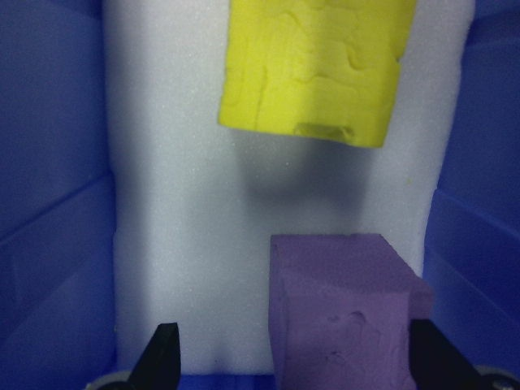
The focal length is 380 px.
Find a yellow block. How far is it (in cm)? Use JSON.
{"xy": [313, 70], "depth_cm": 12.2}
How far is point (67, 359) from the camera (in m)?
0.16
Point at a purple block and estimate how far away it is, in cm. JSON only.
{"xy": [340, 316], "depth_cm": 14.8}
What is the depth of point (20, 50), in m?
0.12
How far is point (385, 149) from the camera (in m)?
0.19
